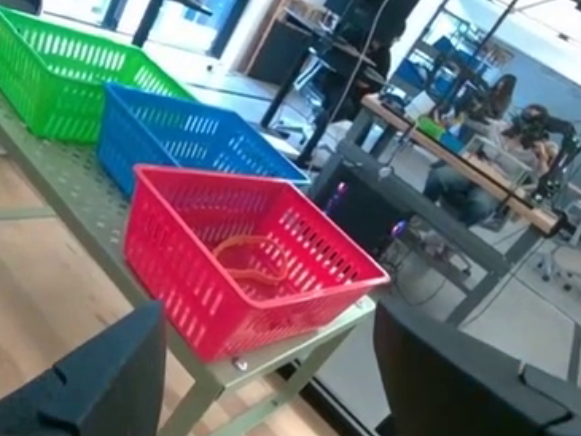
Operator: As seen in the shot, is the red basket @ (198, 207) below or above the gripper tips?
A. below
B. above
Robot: B
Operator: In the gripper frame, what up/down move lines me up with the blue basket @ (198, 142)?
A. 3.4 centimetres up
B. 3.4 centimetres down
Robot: B
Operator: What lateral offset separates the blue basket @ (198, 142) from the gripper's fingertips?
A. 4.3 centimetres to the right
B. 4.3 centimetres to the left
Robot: B
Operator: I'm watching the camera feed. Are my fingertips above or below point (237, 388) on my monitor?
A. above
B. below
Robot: A
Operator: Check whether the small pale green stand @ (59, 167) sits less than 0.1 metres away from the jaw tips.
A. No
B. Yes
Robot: A
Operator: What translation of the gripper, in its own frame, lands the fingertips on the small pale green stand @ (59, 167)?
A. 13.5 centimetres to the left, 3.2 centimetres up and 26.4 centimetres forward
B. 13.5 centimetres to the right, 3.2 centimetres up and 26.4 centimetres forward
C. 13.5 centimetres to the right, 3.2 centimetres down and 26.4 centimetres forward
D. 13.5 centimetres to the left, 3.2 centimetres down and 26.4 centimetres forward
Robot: D
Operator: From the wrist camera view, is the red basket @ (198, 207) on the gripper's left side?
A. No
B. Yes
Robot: B
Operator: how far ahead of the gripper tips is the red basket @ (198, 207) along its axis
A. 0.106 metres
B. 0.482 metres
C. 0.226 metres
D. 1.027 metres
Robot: C
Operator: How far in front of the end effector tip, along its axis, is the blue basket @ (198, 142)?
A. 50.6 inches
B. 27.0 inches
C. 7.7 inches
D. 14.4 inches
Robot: D
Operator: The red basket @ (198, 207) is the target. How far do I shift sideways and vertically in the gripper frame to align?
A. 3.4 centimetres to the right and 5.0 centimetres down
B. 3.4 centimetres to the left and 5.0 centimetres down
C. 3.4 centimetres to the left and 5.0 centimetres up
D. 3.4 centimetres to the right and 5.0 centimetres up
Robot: B
